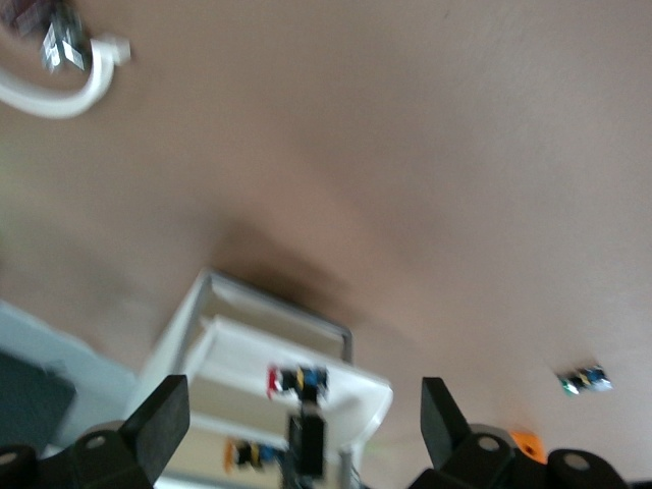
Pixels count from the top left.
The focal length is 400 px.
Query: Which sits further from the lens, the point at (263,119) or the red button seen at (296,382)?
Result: The red button seen at (296,382)
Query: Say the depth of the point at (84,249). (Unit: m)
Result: 0.61m
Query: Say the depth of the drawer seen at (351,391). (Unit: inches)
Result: 23in
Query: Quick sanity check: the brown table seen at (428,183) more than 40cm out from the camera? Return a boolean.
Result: True
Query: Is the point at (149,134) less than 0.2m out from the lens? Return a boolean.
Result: False
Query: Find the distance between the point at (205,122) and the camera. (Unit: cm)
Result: 44cm
